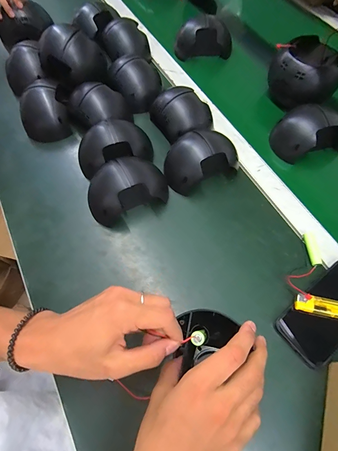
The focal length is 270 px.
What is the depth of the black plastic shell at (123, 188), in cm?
42.8
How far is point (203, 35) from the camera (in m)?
0.58
